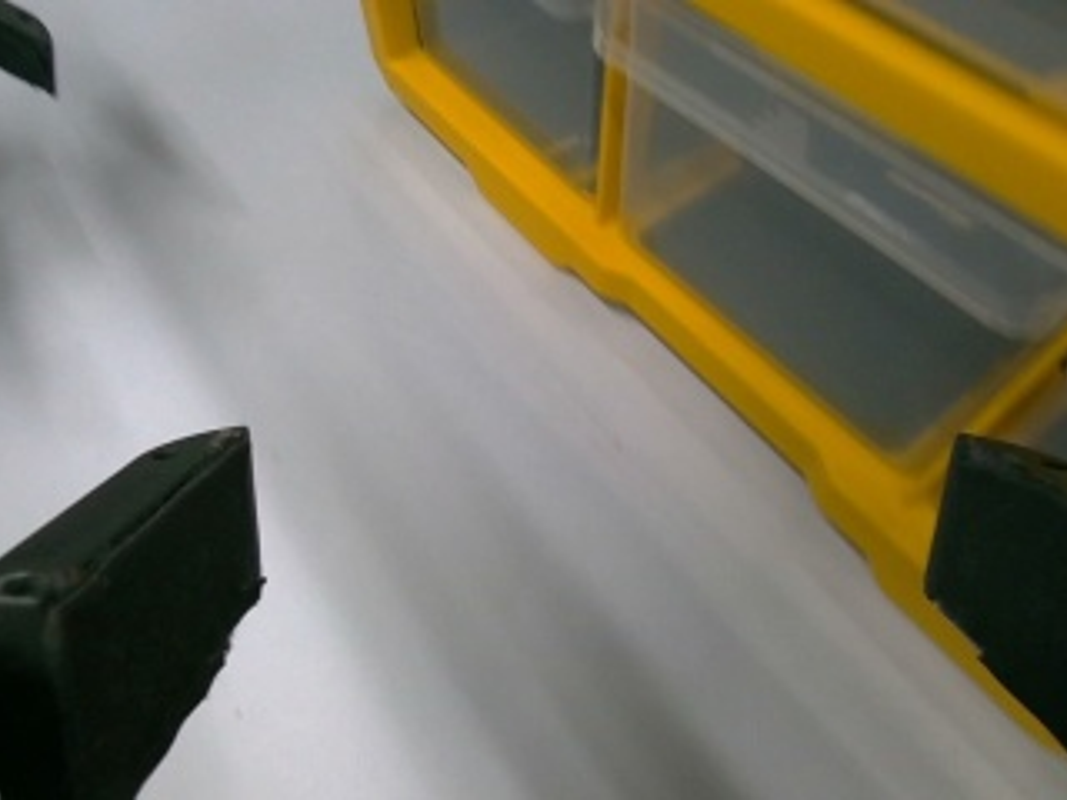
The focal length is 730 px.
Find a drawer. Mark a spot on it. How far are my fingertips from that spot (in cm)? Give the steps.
Where the fingertips would meet: pixel (576, 441), depth ≈ 11.2 cm
Drawer: pixel (881, 278), depth ≈ 15.3 cm
Forward = object depth - fingertip depth = 15.3 - 11.2 = 4.1 cm
Right of the fingertips ≈ 6.8 cm
Down from the fingertips ≈ -3.2 cm
Distance = √(forward² + right² + down²) = √(4.1² + 6.8² + (-3.2)²) = 8.6 cm
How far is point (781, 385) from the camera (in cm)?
19.5
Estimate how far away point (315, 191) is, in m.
0.28
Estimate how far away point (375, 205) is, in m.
0.27
